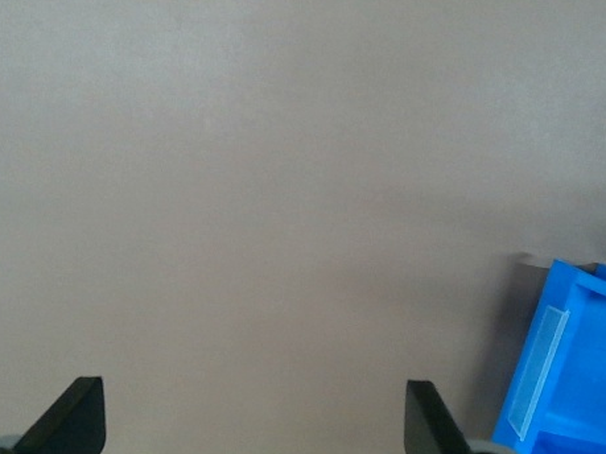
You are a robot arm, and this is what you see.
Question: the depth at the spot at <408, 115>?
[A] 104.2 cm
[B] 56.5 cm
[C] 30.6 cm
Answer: B

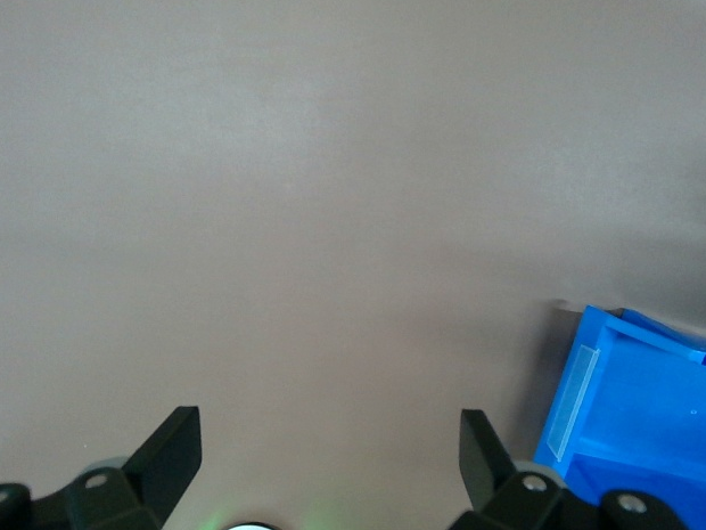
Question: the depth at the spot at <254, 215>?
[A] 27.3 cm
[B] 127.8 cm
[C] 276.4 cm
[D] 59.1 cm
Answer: D

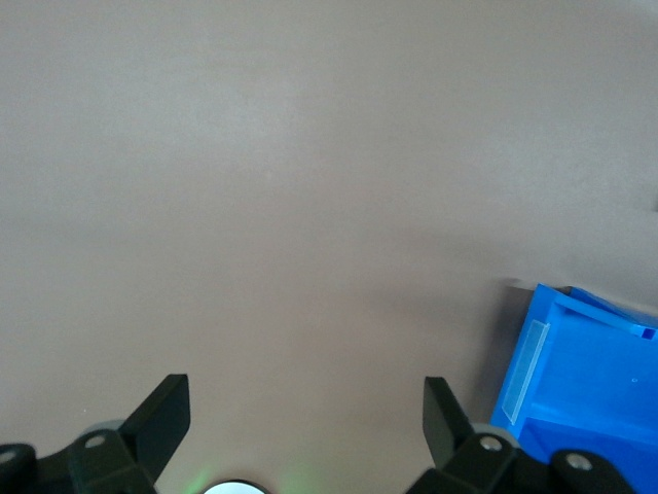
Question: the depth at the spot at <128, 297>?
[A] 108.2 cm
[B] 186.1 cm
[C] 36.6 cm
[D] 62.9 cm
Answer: D

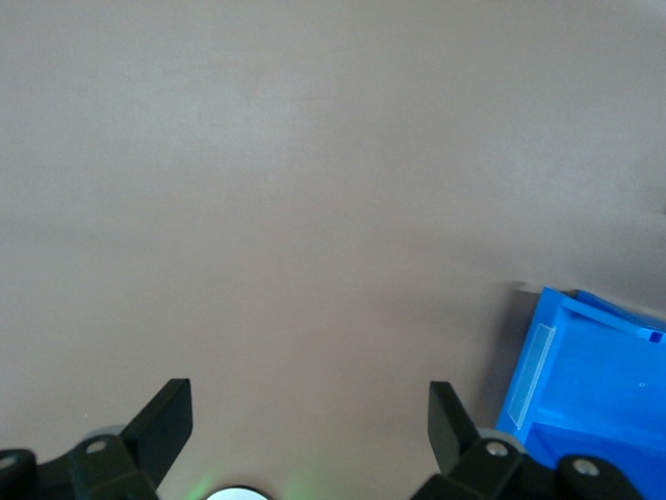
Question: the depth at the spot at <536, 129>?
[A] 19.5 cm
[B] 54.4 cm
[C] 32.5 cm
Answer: B

